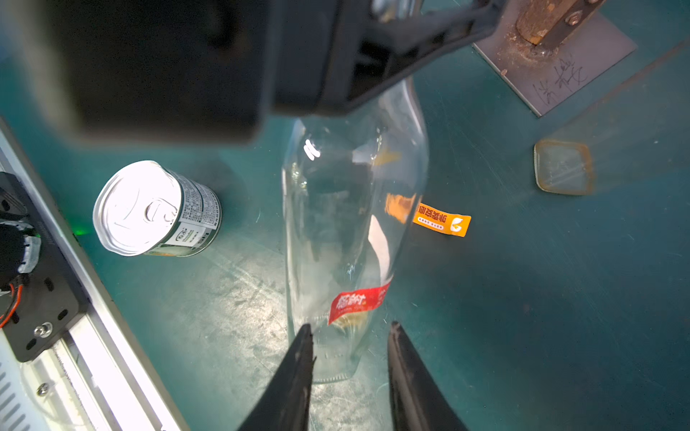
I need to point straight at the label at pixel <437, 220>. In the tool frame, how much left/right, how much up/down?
Move 94 millimetres right and 38 millimetres down.
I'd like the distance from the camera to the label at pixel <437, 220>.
Around 250 millimetres.
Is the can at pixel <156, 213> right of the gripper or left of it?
It's left for the can at pixel <156, 213>.
